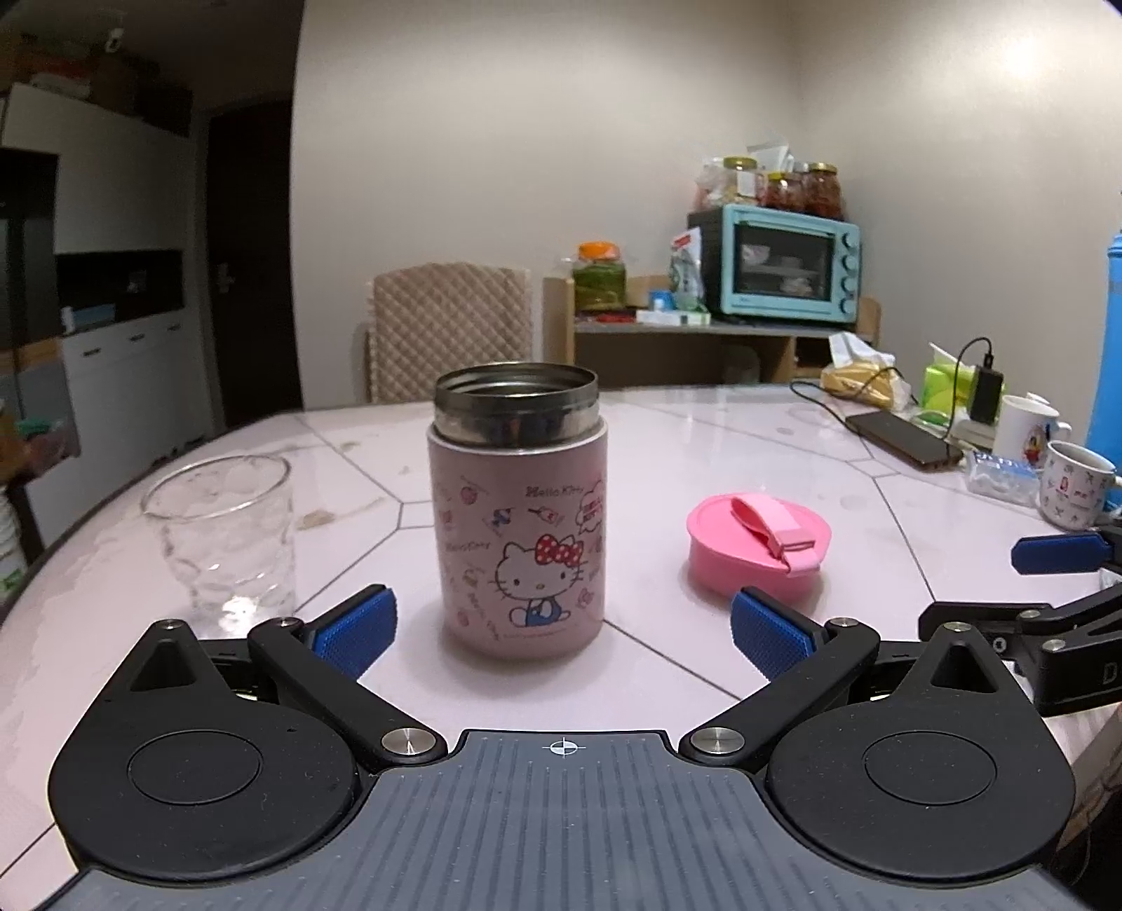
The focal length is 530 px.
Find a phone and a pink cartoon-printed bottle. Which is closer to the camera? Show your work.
Phone: at (882, 428), depth ≈ 54.9 cm
Pink cartoon-printed bottle: at (516, 434), depth ≈ 20.6 cm
Depths: 20.6 < 54.9
Closer: pink cartoon-printed bottle
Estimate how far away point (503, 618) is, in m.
0.230
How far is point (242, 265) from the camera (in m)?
2.528
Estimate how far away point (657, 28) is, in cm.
119.7
